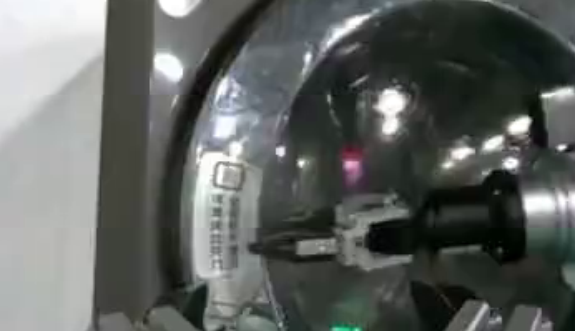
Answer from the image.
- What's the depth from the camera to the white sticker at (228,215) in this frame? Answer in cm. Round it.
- 50cm.
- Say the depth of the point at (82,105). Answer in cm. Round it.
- 130cm.
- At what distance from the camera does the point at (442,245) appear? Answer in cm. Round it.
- 47cm.
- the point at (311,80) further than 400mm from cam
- Yes.
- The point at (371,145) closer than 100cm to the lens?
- Yes.
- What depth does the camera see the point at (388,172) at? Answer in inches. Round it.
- 23in.
